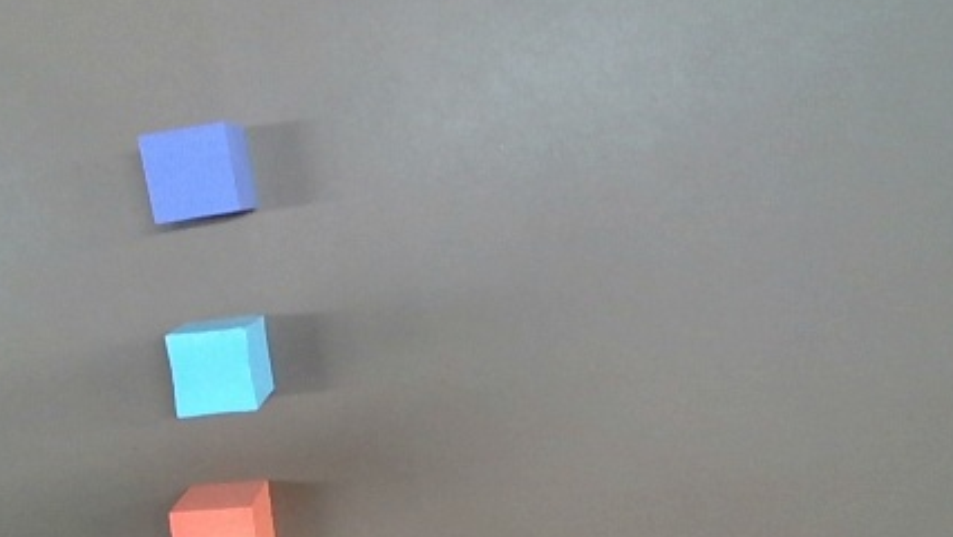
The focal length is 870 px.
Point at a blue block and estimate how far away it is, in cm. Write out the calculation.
Pixel: (218, 356)
Opposite edges: (213, 321), (227, 412)
Apparent span = √((227 − 213)² + (412 − 321)²) = 92 px
Physical span ≈ 6.4 cm
Distance from the camera = focal length × physical span / apparent span = 870 × 6.4 / 92 = 60.5 cm
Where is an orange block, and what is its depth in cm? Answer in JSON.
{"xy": [222, 524], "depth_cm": 62.9}
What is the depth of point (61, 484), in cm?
69.1
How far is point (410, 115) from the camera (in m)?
0.628
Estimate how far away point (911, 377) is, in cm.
64.5
